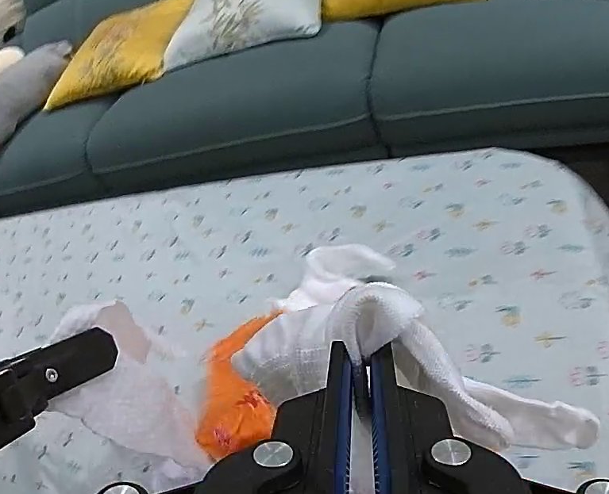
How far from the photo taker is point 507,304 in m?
0.350

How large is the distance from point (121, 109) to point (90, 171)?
17.0 cm

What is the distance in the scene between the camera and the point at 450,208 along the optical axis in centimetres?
44.9

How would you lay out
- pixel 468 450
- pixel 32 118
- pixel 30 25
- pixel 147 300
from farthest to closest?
pixel 30 25 → pixel 32 118 → pixel 147 300 → pixel 468 450

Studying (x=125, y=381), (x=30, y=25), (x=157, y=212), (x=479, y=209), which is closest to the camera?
(x=125, y=381)

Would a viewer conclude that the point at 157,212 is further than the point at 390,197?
Yes

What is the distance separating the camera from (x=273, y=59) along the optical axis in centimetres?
100.2

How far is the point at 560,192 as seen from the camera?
419 millimetres

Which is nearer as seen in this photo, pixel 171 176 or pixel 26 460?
pixel 26 460

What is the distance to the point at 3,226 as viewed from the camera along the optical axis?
0.751m

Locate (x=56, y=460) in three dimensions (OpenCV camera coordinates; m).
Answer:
(-0.223, 0.186, 0.366)

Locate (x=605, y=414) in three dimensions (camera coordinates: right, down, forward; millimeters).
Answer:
(189, 110, 260)

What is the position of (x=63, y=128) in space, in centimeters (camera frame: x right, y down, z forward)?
(-64.7, -30.8, 117.5)

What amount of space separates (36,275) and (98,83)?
781 mm

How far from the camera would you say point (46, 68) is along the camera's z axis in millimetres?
1325

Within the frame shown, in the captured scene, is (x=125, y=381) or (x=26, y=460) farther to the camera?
(x=26, y=460)

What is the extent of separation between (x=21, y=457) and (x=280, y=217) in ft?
1.192

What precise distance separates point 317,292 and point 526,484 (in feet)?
1.077

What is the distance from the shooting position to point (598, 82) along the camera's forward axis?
29.00 inches

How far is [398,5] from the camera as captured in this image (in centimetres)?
101.2

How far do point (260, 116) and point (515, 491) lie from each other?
942 millimetres

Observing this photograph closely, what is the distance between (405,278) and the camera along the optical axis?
0.404 m

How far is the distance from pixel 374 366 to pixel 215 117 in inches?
37.17
